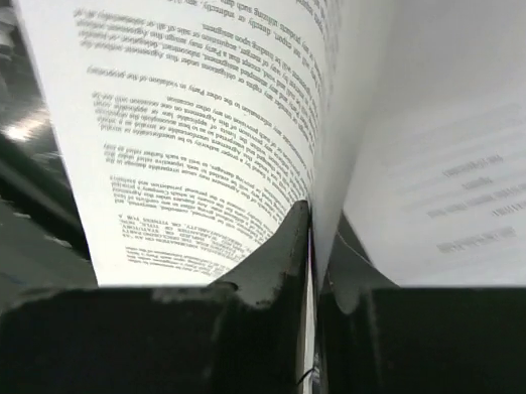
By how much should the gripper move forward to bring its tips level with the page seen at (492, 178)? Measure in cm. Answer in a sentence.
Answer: The forward offset of the page seen at (492, 178) from the gripper's fingertips along the tool axis is 4.9 centimeters.
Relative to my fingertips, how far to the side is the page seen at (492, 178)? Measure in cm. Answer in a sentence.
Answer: Compared with the fingertips, the page seen at (492, 178) sits off to the side by 10.0 centimeters right.
